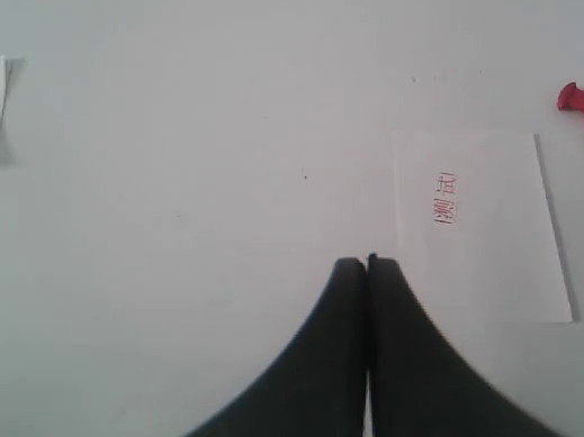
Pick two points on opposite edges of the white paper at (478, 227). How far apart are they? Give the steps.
Real size ≈ 10.4 cm
Edges: (398, 231), (551, 224)
Size in the image = √((551 - 398)² + (231 - 224)²) = 153 px
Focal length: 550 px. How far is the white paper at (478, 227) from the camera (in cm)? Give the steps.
Distance from the camera = focal length × real size / size in the image = 550 × 10.4 / 153 = 37.4 cm
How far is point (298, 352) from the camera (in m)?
0.081
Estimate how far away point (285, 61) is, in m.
0.454
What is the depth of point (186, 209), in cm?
37.4
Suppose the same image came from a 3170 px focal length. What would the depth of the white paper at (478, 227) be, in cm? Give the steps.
Distance from the camera = focal length × real size / size in the image = 3170 × 10.4 / 153 = 215.5 cm
